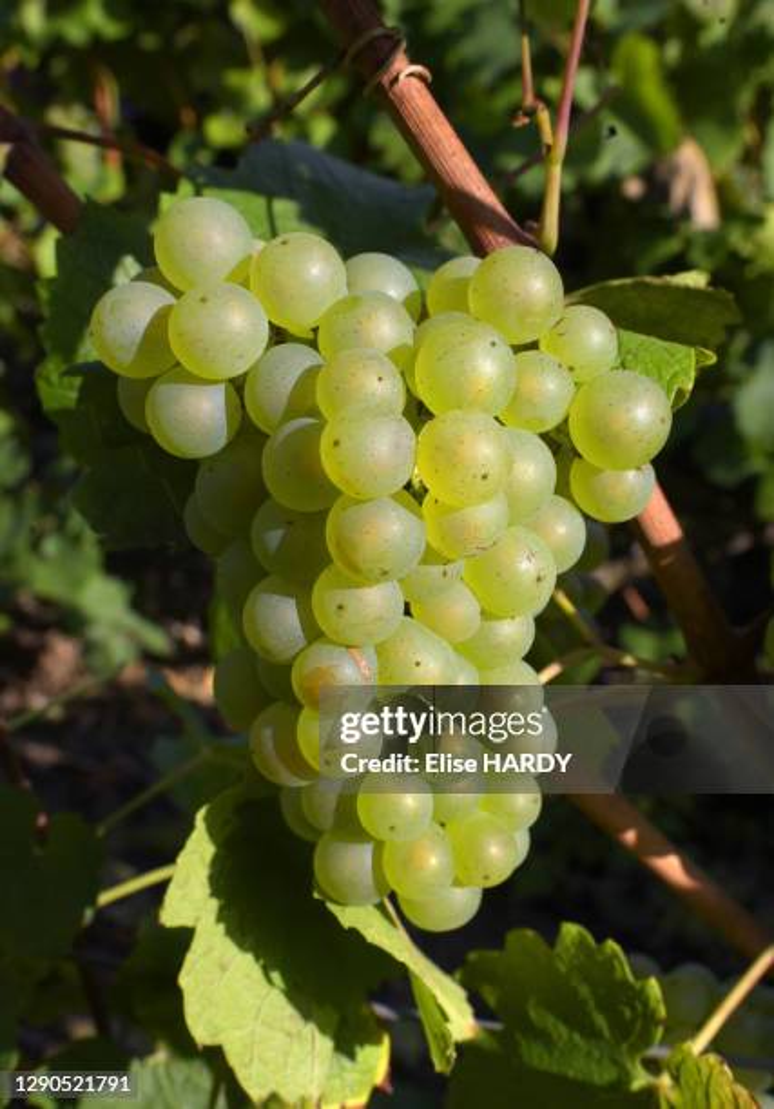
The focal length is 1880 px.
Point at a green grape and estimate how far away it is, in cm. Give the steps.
Location: (232, 484)
Opposite edges: (218, 530), (249, 428)
Size in the image = √((249 - 218)² + (530 - 428)²) = 107 px
Actual size ≈ 1.7 cm
Distance = focal length × actual size / size in the image = 1880 × 1.7 / 107 = 29.9 cm
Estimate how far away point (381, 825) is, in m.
0.304
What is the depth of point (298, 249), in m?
0.300
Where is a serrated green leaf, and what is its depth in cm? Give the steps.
Location: (666, 307)
Opposite edges: (571, 294), (740, 318)
Size in the image = √((740 - 571)² + (318 - 294)²) = 171 px
Actual size ≈ 2.9 cm
Distance = focal length × actual size / size in the image = 1880 × 2.9 / 171 = 31.9 cm
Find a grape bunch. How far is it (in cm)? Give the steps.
Location: (379, 502)
Opposite edges: (325, 241), (455, 926)
Size in the image = √((455 - 325)² + (926 - 241)²) = 697 px
Actual size ≈ 11.2 cm
Distance = focal length × actual size / size in the image = 1880 × 11.2 / 697 = 30.2 cm
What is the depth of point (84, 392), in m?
0.349
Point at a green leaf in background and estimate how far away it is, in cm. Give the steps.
Location: (568, 1015)
Opposite edges: (474, 952), (646, 1086)
Size in the image = √((646 - 474)² + (1086 - 952)²) = 218 px
Actual size ≈ 4.0 cm
Distance = focal length × actual size / size in the image = 1880 × 4.0 / 218 = 34.5 cm
